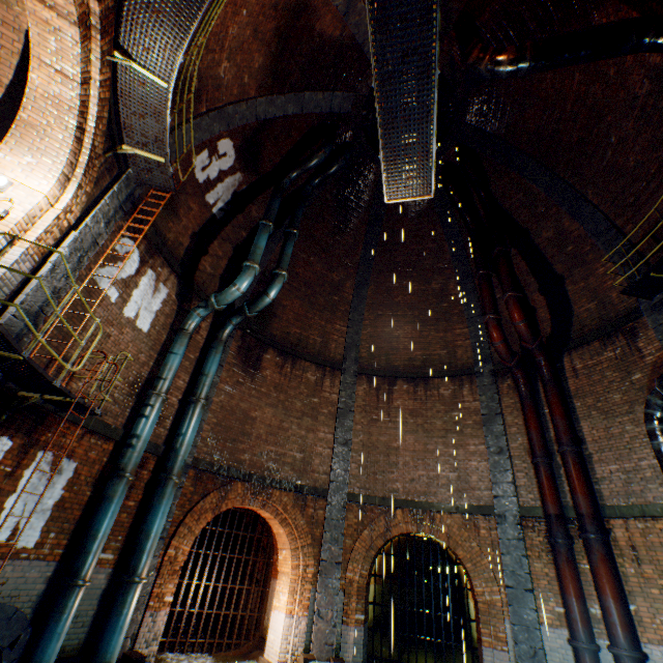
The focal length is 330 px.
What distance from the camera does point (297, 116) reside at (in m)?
12.2

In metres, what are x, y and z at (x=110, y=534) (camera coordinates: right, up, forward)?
(-5.13, -4.70, 7.69)

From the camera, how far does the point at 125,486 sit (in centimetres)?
759

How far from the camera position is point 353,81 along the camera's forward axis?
11953 millimetres

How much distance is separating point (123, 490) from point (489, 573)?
33.3 feet

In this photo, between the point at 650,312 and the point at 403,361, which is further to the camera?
the point at 403,361

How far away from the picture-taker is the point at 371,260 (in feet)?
51.4

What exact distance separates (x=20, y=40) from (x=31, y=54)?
87 centimetres

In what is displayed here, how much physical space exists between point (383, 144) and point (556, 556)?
36.2 ft

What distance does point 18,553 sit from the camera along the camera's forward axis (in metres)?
6.11

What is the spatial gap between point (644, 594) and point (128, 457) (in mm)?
12358

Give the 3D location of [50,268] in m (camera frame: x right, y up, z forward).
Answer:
(-5.07, 1.13, 5.98)

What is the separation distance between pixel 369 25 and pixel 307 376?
10.9 m

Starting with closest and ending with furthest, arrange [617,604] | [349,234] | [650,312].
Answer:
[617,604] → [650,312] → [349,234]

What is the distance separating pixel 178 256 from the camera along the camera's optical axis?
10.5 m

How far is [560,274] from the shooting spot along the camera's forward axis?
12047mm

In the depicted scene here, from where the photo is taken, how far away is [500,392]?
40.4 ft

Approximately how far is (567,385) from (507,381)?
1931 mm

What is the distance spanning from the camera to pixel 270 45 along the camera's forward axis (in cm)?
977

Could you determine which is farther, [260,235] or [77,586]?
[260,235]

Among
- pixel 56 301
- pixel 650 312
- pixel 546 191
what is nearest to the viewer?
pixel 56 301

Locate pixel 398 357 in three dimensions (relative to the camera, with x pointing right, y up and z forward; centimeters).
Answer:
(298, -118, 1477)
